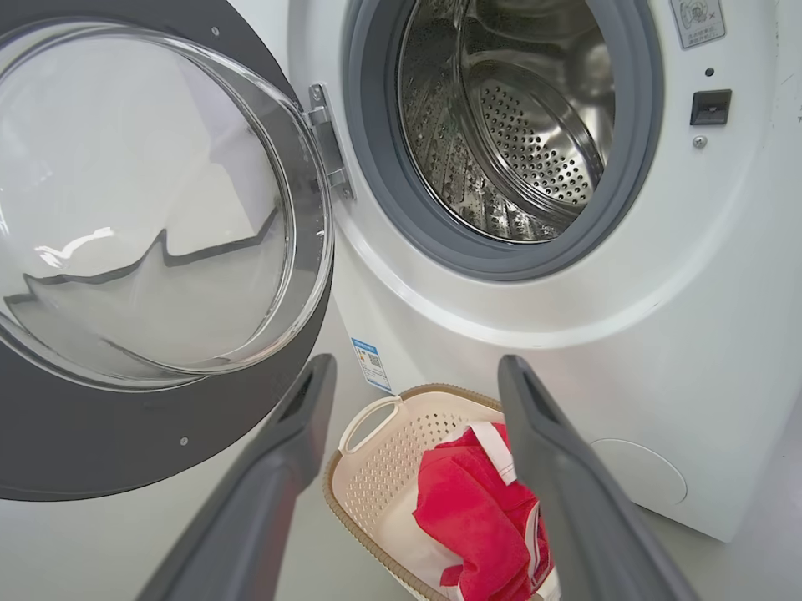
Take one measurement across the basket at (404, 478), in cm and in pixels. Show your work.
Physical span ≈ 22.2 cm
Opposite edges: (379, 561), (433, 385)
Span in pixels = sqrt((433 - 379)^2 + (561 - 385)^2) = 184 px
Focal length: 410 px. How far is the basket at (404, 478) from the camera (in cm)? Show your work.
Distance = focal length * physical span / span in pixels = 410 * 22.2 / 184 = 49.5 cm
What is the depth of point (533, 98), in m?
0.647
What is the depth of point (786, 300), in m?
0.270
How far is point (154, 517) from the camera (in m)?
0.670
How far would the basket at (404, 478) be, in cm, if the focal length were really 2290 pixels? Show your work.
Distance = focal length * physical span / span in pixels = 2290 * 22.2 / 184 = 276.3 cm
